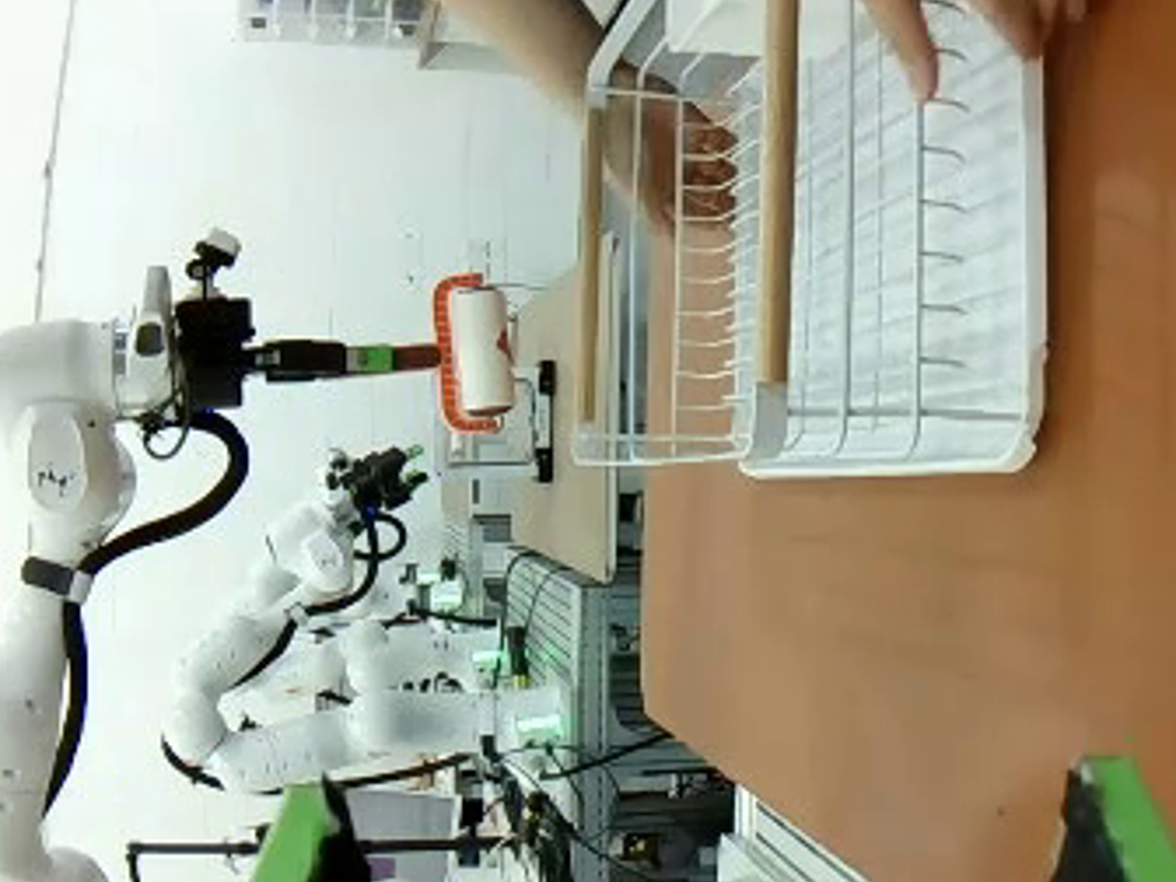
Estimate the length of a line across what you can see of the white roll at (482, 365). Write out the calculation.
True size ≈ 10.7 cm
Edges: (475, 290), (488, 415)
Apparent size = √((488 − 475)² + (415 − 290)²) = 126 px
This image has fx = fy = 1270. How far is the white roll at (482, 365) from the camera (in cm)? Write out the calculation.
Depth = focal length × true size ÷ apparent size = 1270 × 10.7 ÷ 126 = 107.8 cm
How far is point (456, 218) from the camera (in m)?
3.170
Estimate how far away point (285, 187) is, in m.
3.028
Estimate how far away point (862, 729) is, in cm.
84.0
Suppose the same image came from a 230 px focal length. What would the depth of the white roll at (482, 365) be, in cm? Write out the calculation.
Depth = focal length × true size ÷ apparent size = 230 × 10.7 ÷ 126 = 19.5 cm
